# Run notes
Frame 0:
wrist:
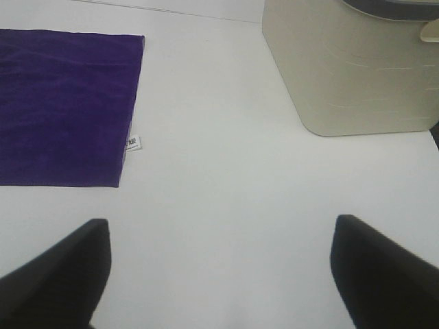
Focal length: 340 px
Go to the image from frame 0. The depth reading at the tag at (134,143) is 0.452 m.
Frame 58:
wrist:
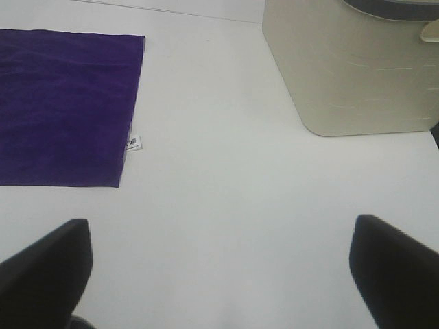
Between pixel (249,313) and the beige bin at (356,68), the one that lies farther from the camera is the beige bin at (356,68).
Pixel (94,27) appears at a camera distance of 0.617 m.
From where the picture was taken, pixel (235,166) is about 0.441 m away.
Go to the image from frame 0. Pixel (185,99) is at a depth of 0.516 m.
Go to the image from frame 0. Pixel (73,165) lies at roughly 0.421 m from the camera.
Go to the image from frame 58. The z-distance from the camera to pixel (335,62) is 0.398 m.
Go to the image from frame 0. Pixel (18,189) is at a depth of 0.397 m.
